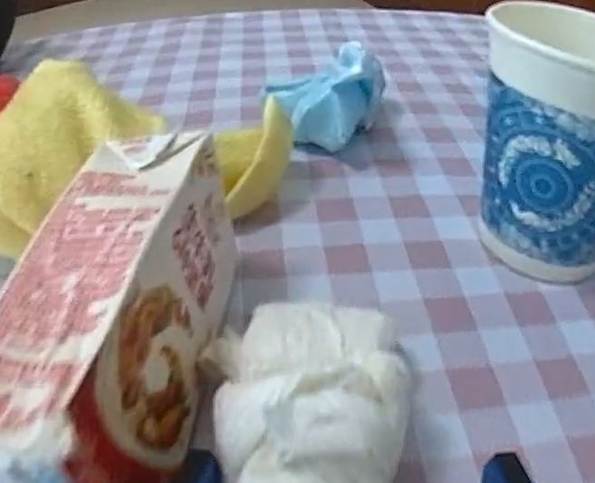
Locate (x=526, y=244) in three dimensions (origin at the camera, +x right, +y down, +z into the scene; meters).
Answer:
(0.078, -0.001, 0.179)

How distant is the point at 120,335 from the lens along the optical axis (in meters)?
0.107

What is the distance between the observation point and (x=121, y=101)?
19.1 centimetres

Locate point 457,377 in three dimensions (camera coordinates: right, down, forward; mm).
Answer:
(46, 39, 153)

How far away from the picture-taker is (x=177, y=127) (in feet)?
0.894

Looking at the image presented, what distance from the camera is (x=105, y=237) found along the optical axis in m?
0.123

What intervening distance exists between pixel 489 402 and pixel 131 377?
0.097 meters

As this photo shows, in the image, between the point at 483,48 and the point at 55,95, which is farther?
the point at 483,48

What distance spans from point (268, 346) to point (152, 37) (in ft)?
1.099

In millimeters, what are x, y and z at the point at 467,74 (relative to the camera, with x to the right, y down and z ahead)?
(105, -109, 331)

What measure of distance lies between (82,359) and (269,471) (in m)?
0.040

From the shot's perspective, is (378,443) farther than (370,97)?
No

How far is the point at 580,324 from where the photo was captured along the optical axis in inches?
6.61

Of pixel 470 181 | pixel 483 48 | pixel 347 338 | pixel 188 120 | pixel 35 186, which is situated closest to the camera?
pixel 347 338

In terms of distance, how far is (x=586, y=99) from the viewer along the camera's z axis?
0.448 feet

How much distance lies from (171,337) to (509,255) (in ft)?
0.397

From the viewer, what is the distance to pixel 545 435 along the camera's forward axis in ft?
0.445

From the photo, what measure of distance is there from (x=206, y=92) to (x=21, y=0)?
7.909ft

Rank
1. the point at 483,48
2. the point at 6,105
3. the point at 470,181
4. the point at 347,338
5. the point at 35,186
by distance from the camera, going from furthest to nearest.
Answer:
the point at 483,48
the point at 470,181
the point at 6,105
the point at 35,186
the point at 347,338

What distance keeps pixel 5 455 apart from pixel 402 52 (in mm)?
342

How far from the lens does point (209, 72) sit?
1.074 feet

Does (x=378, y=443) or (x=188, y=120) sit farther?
(x=188, y=120)

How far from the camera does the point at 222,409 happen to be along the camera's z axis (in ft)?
0.345
